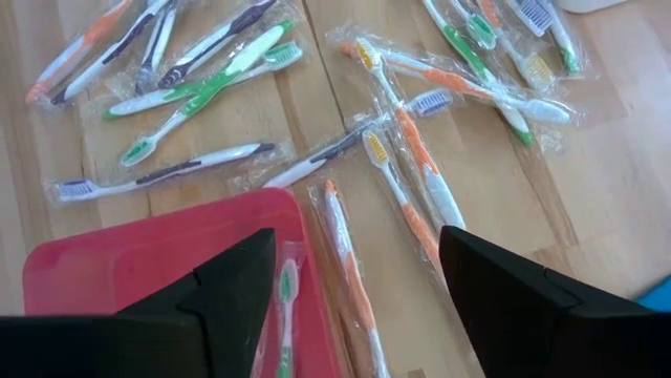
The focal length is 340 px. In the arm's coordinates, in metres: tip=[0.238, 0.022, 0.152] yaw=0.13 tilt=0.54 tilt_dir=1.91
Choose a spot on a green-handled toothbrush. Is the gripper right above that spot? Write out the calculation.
Green-handled toothbrush: at (241, 63)
Where the gripper would land: (372, 244)
Gap right in the picture ≈ -0.105 m
Gap up in the picture ≈ 0.148 m
Picture right, in the arm's axes = (cos(yaw), sin(yaw)) = (cos(0.13), sin(0.13)) = (0.992, 0.130)
Picture up, in the arm's axes = (-sin(yaw), cos(yaw)) = (-0.130, 0.992)
Move = gap right × picture right + gap up × picture up = -0.105 × (0.992, 0.130) + 0.148 × (-0.130, 0.992) = (-0.123, 0.133) m
Target = tip + move = (0.238, 0.022) + (-0.123, 0.133) = (0.115, 0.155) m
Distance to move = √((-0.123)² + 0.133²) = 0.181 m
Lined up (within 0.02 m)? 0.181 ≥ 0.02, so no
